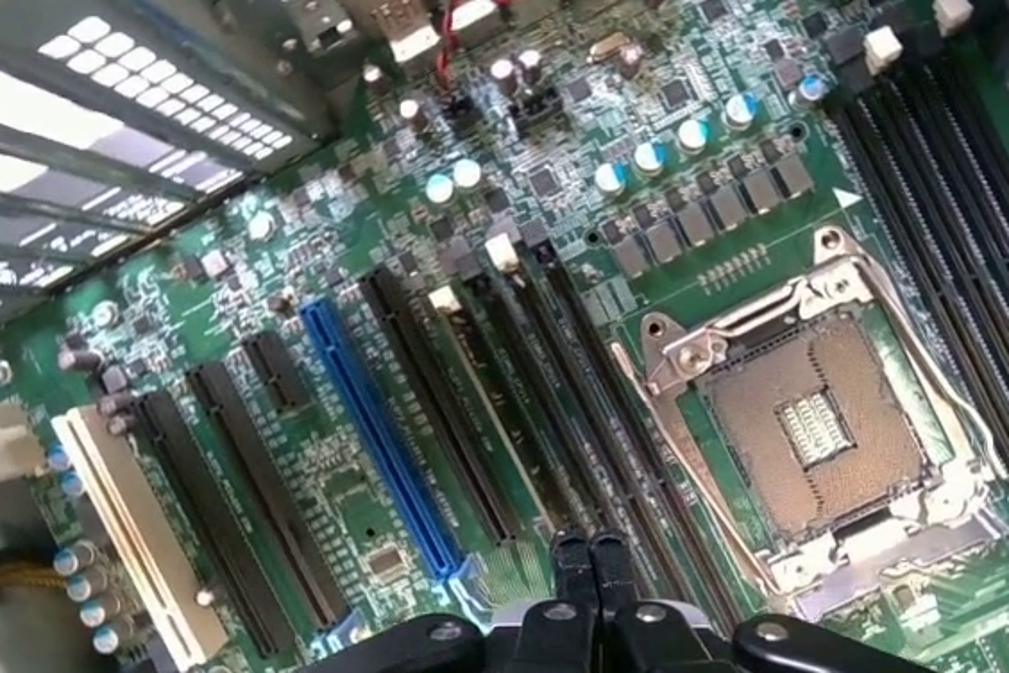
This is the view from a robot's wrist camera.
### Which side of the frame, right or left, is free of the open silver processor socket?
left

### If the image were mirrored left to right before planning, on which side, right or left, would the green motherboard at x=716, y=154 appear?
left

